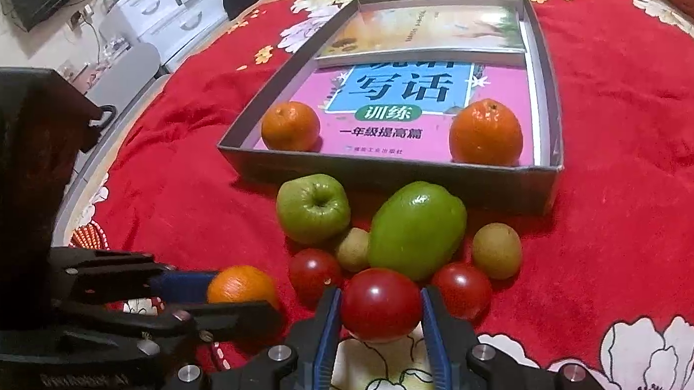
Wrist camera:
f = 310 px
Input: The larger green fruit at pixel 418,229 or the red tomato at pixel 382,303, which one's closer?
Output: The red tomato is nearer.
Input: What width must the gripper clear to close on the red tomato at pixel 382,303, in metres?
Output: I'd say 0.029 m.
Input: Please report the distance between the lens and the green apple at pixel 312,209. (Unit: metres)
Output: 0.152 m, roughly.
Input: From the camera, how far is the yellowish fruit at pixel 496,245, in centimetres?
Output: That's 13.4 cm.
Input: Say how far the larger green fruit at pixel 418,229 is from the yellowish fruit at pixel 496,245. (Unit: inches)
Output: It's about 1.5 in.
